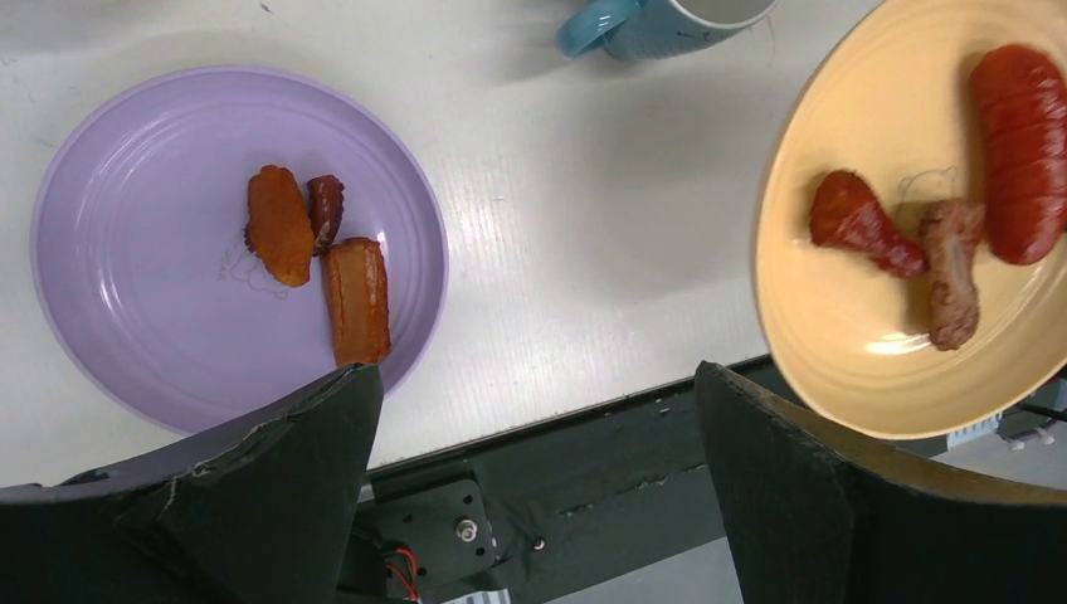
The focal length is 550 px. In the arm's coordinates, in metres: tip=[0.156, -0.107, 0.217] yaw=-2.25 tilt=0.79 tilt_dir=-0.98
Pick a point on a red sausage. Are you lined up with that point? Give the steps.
Red sausage: at (1017, 78)
Spot straight below the gripper: (447, 298)
Offset right in the picture: about 0.201 m
Offset up in the picture: about 0.101 m
Picture right, in the arm's axes = (cos(yaw), sin(yaw)) = (cos(-2.25), sin(-2.25)) = (-0.628, -0.778)
Picture up, in the arm's axes = (-sin(yaw), cos(yaw)) = (0.778, -0.628)
Move = offset right * picture right + offset up * picture up = 0.201 * (-0.628, -0.778) + 0.101 * (0.778, -0.628) = (-0.048, -0.220) m
Goal = tip + move = (0.156, -0.107) + (-0.048, -0.220) = (0.108, -0.327) m
Distance to move = sqrt((-0.048)^2 + (-0.220)^2) = 0.225 m
Lined up (within 0.02 m)? 0.225 >= 0.02, so no
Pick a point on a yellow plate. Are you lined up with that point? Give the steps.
Yellow plate: at (880, 118)
Spot straight below the gripper: (447, 298)
Offset right in the picture: about 0.152 m
Offset up in the picture: about 0.085 m
Picture right, in the arm's axes = (cos(yaw), sin(yaw)) = (cos(-2.25), sin(-2.25)) = (-0.628, -0.778)
Picture up, in the arm's axes = (-sin(yaw), cos(yaw)) = (0.778, -0.628)
Move = offset right * picture right + offset up * picture up = 0.152 * (-0.628, -0.778) + 0.085 * (0.778, -0.628) = (-0.029, -0.172) m
Goal = tip + move = (0.156, -0.107) + (-0.029, -0.172) = (0.127, -0.279) m
Distance to move = sqrt((-0.029)^2 + (-0.172)^2) = 0.174 m
Lined up (within 0.02 m)? 0.174 >= 0.02, so no
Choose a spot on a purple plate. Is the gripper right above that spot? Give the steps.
Purple plate: at (198, 340)
Spot straight below the gripper: (447, 298)
Offset right in the picture: about -0.139 m
Offset up in the picture: about -0.019 m
Picture right, in the arm's axes = (cos(yaw), sin(yaw)) = (cos(-2.25), sin(-2.25)) = (-0.628, -0.778)
Picture up, in the arm's axes = (-sin(yaw), cos(yaw)) = (0.778, -0.628)
Move = offset right * picture right + offset up * picture up = -0.139 * (-0.628, -0.778) + (-0.019) * (0.778, -0.628) = (0.073, 0.120) m
Goal = tip + move = (0.156, -0.107) + (0.073, 0.120) = (0.229, 0.013) m
Distance to move = sqrt(0.073^2 + 0.120^2) = 0.140 m
Lined up (within 0.02 m)? 0.140 >= 0.02, so no
